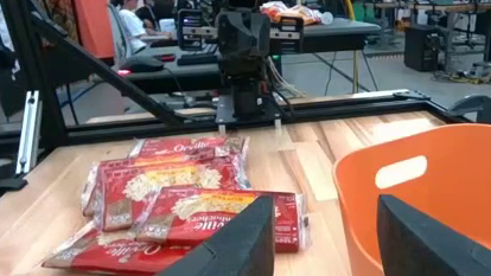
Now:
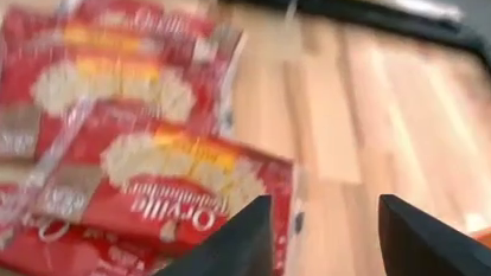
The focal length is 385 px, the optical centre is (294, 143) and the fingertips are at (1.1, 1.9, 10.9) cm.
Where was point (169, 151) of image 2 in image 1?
[210, 200]
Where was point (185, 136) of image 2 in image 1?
[219, 193]
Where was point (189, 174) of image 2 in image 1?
[226, 208]
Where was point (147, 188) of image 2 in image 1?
[202, 218]
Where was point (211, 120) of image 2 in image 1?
[234, 183]
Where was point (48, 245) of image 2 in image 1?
[151, 256]
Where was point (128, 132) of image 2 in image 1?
[184, 196]
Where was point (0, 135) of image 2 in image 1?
[111, 217]
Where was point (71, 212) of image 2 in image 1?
[161, 234]
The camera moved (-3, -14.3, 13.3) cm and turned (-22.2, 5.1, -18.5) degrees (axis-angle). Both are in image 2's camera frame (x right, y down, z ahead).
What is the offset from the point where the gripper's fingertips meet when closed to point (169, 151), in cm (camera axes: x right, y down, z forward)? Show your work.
In image 1: (210, 200)
Lens distortion: small
With the camera's turn undone = (210, 200) rotated by (22.2, -5.1, 18.5) degrees = (180, 13)
Parallax in y = 13 - 151 = -138 px
Pixels from centre = 13 - 143 = -130 px
Depth = (focal length · move down - pixels from centre · move ahead) / parallax = (385 · (-14.3) - (-130) · 13.3) / (-138) = (-5505.5 - (-1729)) / (-138) = -3776.5 / (-138) = 27.4 cm
Right of the camera = (x - centre x) · depth / focal length = (169 - 294) · 27.4 / 385 = -8.9 cm
Down from the camera = (y - centre y) · depth / focal length = (151 - 143) · 27.4 / 385 = 0.6 cm
From the fingertips = (right, down, depth) - fingertips = (-8.9, 0.6, 27.4) - (1.1, 1.9, 10.9) = (-10.0, -1.3, 16.5) cm
Would closing now pinch that exact spot? no
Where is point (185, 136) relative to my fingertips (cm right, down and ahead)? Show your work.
In image 1: (219, 193)
Lens distortion: small
With the camera's turn undone = (219, 193) rotated by (22.2, -5.1, 18.5) degrees = (191, 9)
Parallax in y = 9 - 136 = -127 px
Pixels from centre = 9 - 143 = -134 px
Depth = (focal length · move down - pixels from centre · move ahead) / parallax = (385 · (-14.3) - (-134) · 13.3) / (-127) = (-5505.5 - (-1782.2)) / (-127) = -3723.3 / (-127) = 29.3 cm
Right of the camera = (x - centre x) · depth / focal length = (185 - 294) · 29.3 / 385 = -8.3 cm
Down from the camera = (y - centre y) · depth / focal length = (136 - 143) · 29.3 / 385 = -0.5 cm
From the fingertips = (right, down, depth) - fingertips = (-8.3, -0.5, 29.3) - (1.1, 1.9, 10.9) = (-9.4, -2.4, 18.4) cm
Would closing now pinch that exact spot? no
